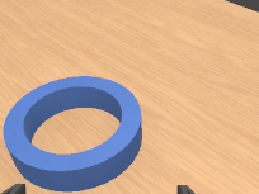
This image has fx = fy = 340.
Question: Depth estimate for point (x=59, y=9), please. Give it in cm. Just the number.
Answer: 46.6

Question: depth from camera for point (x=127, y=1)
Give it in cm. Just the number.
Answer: 47.3

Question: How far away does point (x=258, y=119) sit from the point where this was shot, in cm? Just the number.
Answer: 28.6

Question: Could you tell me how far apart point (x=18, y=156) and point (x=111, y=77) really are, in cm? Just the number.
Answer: 13.5

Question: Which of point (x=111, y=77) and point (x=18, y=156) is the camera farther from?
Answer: point (x=111, y=77)

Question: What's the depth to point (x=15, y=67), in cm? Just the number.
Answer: 36.5

